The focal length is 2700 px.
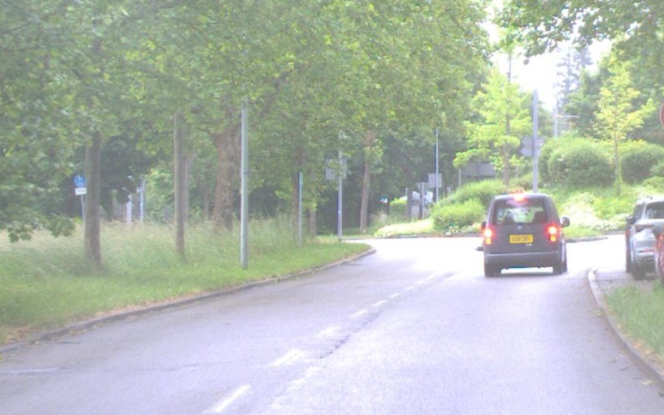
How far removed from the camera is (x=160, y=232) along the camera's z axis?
6573 centimetres

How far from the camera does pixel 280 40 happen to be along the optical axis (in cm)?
5373

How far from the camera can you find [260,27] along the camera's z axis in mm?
50891

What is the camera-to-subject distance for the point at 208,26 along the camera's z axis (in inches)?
2034

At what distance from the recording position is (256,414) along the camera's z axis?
63.3 ft
